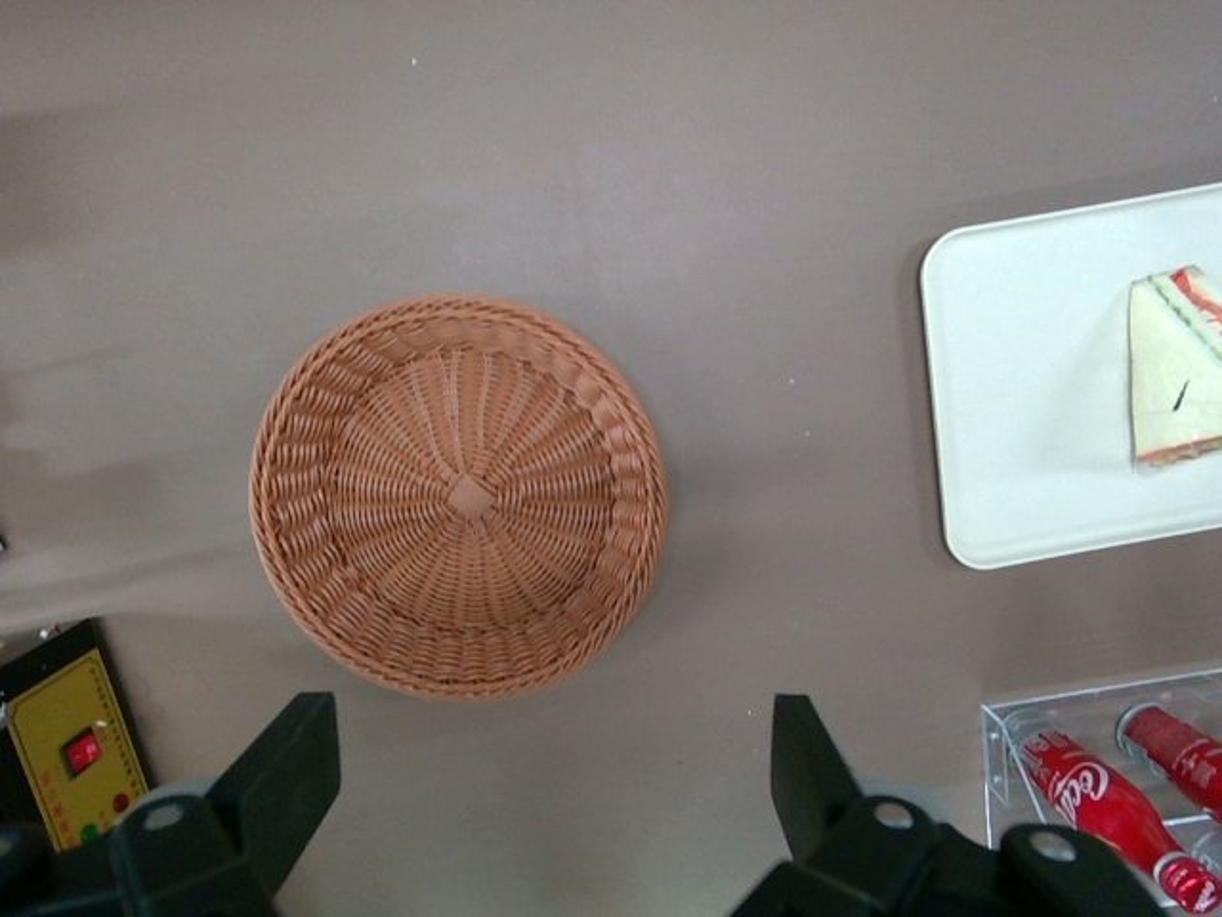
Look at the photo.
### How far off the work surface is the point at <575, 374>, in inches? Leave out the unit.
1.5

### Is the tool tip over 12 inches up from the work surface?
yep

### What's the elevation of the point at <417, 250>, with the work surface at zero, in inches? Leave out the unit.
0.0

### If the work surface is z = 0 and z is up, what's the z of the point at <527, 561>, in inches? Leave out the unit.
0.6

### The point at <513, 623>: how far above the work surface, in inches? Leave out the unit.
0.6

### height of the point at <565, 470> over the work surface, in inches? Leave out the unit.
0.6

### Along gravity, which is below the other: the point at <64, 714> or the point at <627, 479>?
point at <627, 479>

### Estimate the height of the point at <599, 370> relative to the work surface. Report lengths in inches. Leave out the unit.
2.1

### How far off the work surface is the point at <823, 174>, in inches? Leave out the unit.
0.0

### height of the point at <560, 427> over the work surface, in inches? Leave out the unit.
0.6

